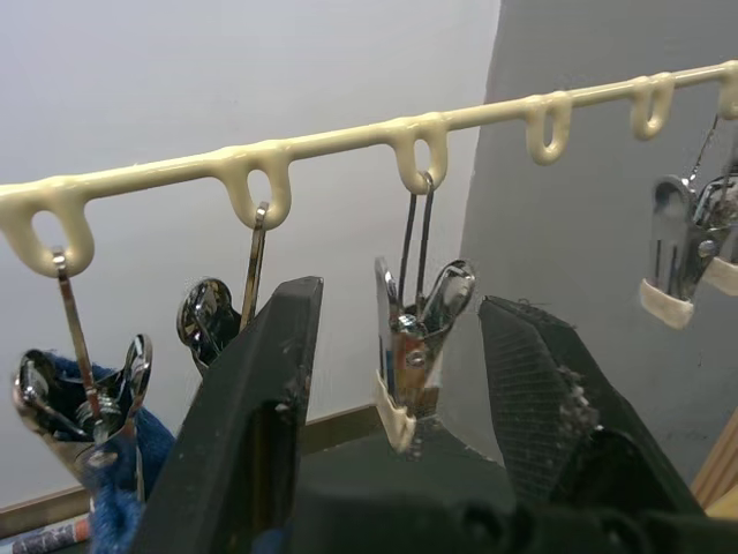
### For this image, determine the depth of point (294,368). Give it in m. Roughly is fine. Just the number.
0.07

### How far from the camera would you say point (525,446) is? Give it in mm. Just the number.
77

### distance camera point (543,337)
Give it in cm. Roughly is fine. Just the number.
8

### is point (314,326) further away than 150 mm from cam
No

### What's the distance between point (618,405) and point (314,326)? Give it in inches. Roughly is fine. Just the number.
2

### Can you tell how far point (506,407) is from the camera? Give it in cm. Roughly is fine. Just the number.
9

